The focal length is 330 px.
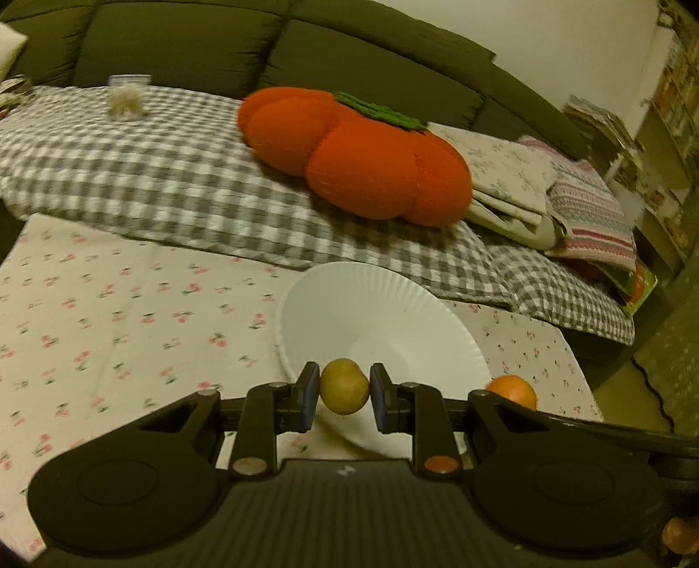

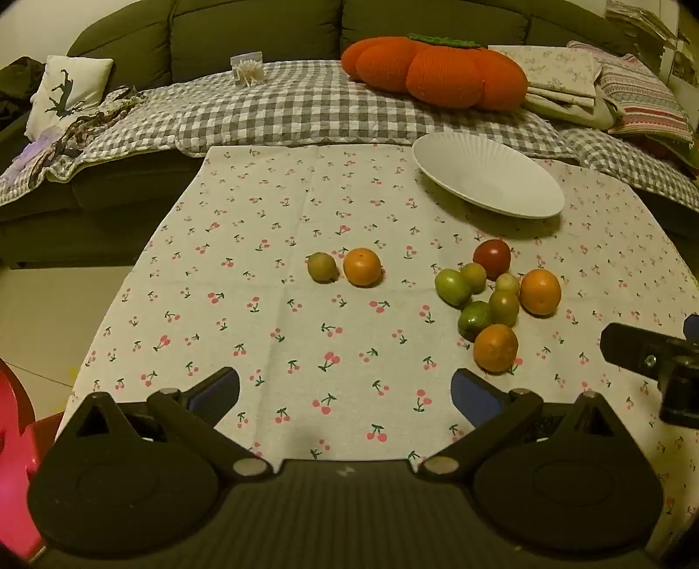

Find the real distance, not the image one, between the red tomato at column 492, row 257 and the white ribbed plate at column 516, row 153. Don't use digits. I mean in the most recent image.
Twenty-six centimetres.
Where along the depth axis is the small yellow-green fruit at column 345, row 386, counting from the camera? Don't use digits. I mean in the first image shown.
Thirteen centimetres.
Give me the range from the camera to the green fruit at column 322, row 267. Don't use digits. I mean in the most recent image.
Thirty centimetres.
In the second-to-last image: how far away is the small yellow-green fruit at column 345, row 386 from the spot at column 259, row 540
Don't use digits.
Ten centimetres.
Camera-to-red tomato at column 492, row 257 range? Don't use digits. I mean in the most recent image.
Twenty-nine centimetres.
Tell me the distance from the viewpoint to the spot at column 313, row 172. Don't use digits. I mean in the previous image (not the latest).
Thirty-four centimetres.
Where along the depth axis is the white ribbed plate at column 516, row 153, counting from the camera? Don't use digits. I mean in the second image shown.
Forty-two centimetres.
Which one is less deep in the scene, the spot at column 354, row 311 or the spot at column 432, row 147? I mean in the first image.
The spot at column 354, row 311.
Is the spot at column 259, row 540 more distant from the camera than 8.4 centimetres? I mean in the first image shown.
No.
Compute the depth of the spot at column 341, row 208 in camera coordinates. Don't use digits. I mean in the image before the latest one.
Forty centimetres.
